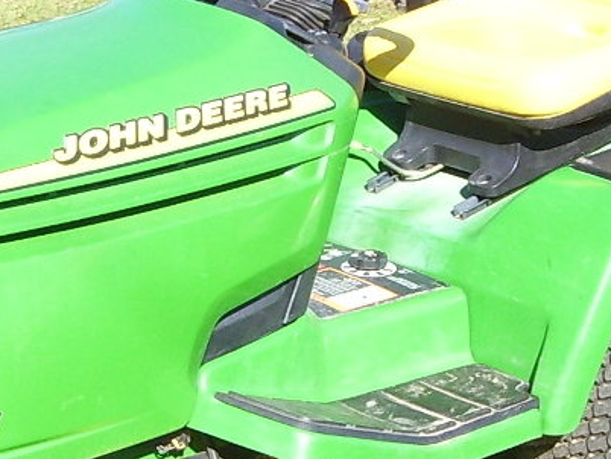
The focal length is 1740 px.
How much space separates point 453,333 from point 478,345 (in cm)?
6

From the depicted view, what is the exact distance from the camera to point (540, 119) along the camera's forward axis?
376 cm

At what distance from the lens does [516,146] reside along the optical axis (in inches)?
153

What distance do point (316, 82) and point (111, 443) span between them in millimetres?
791

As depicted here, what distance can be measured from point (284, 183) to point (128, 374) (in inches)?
19.3

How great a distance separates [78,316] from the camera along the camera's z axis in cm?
300

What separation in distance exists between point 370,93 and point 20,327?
5.53 feet

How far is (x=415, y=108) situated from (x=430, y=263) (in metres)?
0.47

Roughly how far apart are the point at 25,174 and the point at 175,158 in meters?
0.31

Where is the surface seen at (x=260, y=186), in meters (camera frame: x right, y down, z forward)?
(-0.08, -0.08, 3.28)

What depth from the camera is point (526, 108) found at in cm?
374

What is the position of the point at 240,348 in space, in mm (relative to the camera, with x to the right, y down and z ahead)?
(-125, 230, 3351)

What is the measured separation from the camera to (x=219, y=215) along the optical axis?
3.19 m

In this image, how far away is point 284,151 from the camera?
3.30 metres

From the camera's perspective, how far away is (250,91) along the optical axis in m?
3.21

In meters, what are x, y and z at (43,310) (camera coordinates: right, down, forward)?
(-0.44, 0.14, 2.95)

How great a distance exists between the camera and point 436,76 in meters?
3.92

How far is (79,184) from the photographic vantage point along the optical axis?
9.74 feet
